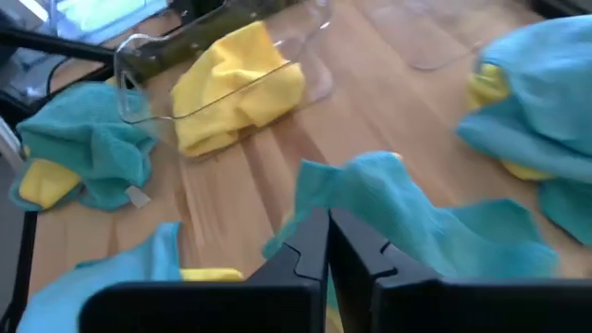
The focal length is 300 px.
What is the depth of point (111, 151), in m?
0.352
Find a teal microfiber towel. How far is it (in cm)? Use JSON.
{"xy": [475, 240], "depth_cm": 25.5}
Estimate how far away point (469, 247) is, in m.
0.249
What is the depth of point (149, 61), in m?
0.495
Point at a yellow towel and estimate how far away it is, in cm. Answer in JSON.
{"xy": [243, 55], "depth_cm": 42.2}
